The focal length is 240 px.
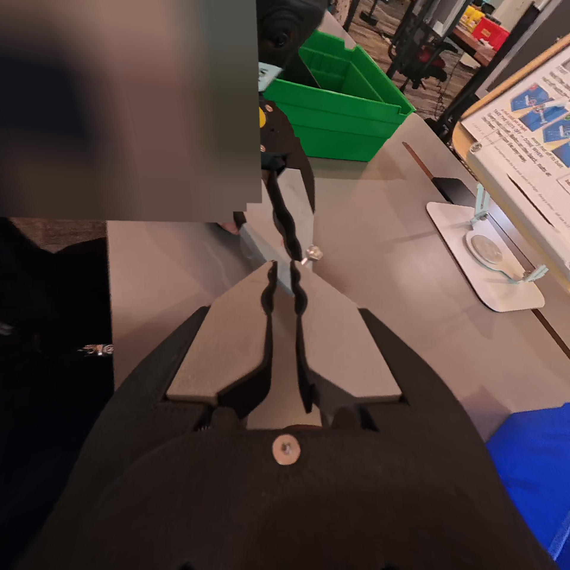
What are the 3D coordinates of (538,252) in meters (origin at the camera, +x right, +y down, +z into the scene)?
(0.307, -0.040, 0.290)

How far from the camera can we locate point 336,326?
87 mm

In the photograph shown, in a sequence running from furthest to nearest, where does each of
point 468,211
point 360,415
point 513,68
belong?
1. point 513,68
2. point 468,211
3. point 360,415

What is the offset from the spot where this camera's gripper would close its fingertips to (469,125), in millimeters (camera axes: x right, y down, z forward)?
(269, -218, 196)

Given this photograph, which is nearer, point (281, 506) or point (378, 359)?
point (281, 506)

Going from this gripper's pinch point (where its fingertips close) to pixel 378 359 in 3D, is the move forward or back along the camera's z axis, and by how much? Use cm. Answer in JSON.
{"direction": "back", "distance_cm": 7.9}

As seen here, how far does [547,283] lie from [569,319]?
0.073 m

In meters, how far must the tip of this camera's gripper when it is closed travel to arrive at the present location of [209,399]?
0.102

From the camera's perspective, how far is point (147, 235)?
25.0cm

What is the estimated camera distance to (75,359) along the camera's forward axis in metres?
0.238

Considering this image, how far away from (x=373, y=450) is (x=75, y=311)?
32.1 centimetres

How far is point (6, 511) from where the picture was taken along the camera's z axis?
20.2 centimetres

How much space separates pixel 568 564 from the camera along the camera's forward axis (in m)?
0.219

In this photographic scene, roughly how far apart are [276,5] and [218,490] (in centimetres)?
18.9

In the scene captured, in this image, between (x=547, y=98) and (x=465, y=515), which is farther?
(x=547, y=98)

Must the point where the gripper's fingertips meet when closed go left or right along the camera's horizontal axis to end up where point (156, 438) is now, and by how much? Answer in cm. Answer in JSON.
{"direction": "left", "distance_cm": 2.9}

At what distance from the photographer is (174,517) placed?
0.041 metres

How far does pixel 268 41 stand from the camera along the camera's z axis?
0.138m

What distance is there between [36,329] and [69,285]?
2.85 inches

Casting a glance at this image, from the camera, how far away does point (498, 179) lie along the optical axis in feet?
1.003

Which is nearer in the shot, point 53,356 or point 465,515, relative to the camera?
point 465,515

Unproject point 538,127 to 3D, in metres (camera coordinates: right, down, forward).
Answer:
(0.320, -0.199, 0.303)

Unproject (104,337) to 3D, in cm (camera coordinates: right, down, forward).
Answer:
(-20.4, 5.9, 27.0)

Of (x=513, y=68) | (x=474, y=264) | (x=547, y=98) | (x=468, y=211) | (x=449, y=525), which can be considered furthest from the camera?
(x=513, y=68)

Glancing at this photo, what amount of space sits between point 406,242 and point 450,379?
0.677ft

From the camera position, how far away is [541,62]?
311 mm

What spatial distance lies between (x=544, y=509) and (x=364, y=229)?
1.034 feet
